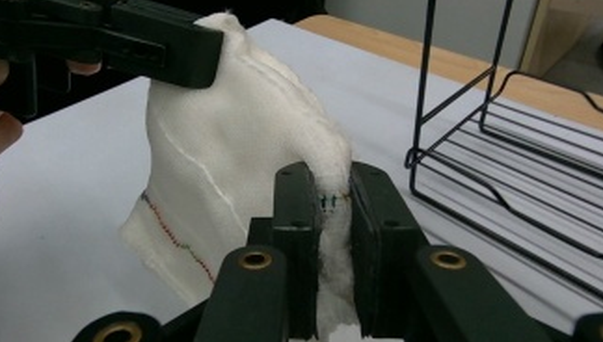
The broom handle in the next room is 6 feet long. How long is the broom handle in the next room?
6 feet

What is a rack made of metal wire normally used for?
Holding or storing things

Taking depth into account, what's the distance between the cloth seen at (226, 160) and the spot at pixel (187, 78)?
37 mm

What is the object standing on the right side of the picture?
It is a black wire rack.

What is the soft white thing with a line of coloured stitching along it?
A white cloth

